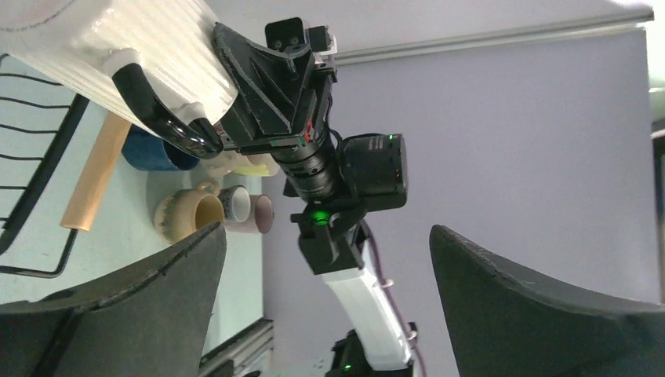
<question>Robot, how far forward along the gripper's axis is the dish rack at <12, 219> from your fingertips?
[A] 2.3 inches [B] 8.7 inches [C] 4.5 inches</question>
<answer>[A] 2.3 inches</answer>
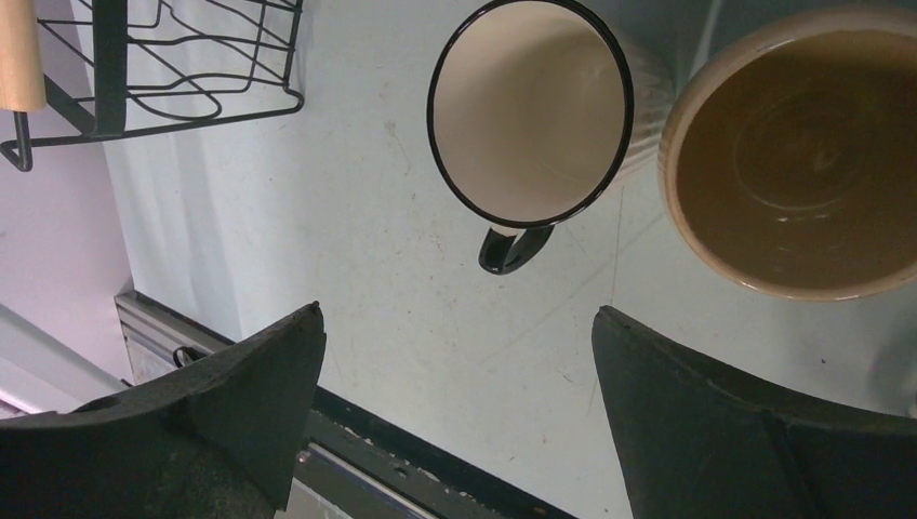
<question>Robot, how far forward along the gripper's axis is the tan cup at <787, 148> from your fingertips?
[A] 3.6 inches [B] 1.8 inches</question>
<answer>[A] 3.6 inches</answer>
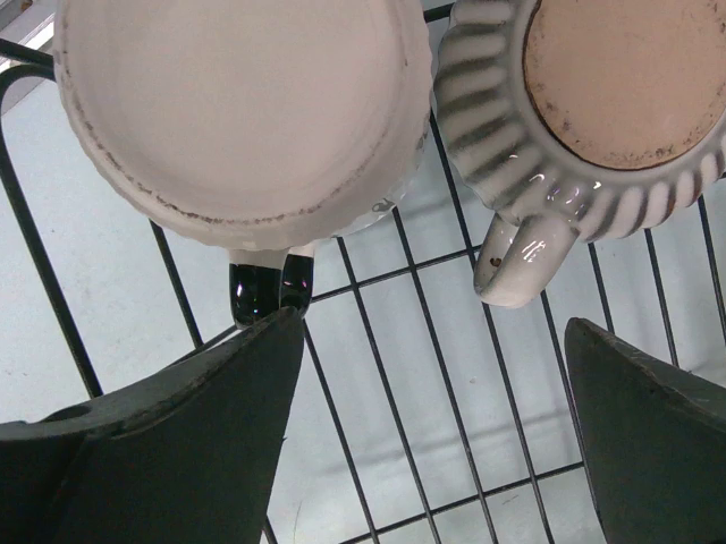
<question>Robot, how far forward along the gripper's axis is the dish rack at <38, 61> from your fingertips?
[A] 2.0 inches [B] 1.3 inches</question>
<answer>[A] 2.0 inches</answer>
